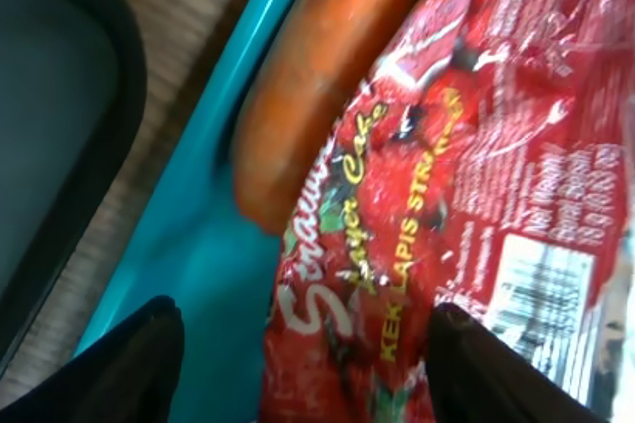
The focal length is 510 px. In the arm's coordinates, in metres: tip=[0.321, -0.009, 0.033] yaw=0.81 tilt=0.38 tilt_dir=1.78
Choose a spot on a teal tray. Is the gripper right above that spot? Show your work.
Teal tray: at (197, 251)
Where the gripper would land: (301, 323)
Error right in the image ≈ -0.019 m
Error up in the image ≈ 0.001 m
Image right, in the arm's axes = (cos(yaw), sin(yaw)) = (cos(0.81), sin(0.81)) = (0.689, 0.724)
Image up, in the arm's axes = (-sin(yaw), cos(yaw)) = (-0.724, 0.689)
Move = error right × image right + error up × image up = -0.019 × (0.689, 0.724) + 0.001 × (-0.724, 0.689) = (-0.014, -0.013) m
Goal = tip + move = (0.321, -0.009) + (-0.014, -0.013) = (0.307, -0.022) m
Length of the move = √((-0.014)² + (-0.013)²) = 0.019 m
Lined up (within 0.02 m)? 0.019 < 0.02, so yes
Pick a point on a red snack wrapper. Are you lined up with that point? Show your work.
Red snack wrapper: at (490, 144)
Where the gripper would land: (301, 323)
Error right in the image ≈ 0.041 m
Error up in the image ≈ 0.032 m
Image right, in the arm's axes = (cos(yaw), sin(yaw)) = (cos(0.81), sin(0.81)) = (0.689, 0.724)
Image up, in the arm's axes = (-sin(yaw), cos(yaw)) = (-0.724, 0.689)
Move = error right × image right + error up × image up = 0.041 × (0.689, 0.724) + 0.032 × (-0.724, 0.689) = (0.005, 0.052) m
Goal = tip + move = (0.321, -0.009) + (0.005, 0.052) = (0.326, 0.043) m
Length of the move = √(0.005² + 0.052²) = 0.052 m
Lined up (within 0.02 m)? 0.052 ≥ 0.02, so no
